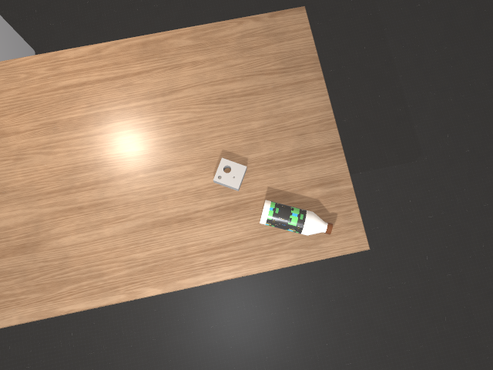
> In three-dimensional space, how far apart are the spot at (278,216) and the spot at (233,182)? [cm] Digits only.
15.1
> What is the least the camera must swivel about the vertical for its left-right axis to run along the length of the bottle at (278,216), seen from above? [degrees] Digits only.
14
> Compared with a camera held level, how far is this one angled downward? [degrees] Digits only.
78
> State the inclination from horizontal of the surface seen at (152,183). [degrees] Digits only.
0
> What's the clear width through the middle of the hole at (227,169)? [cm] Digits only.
2.1
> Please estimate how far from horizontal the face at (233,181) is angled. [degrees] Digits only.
1
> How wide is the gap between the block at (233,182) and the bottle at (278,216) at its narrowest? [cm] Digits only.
7.6
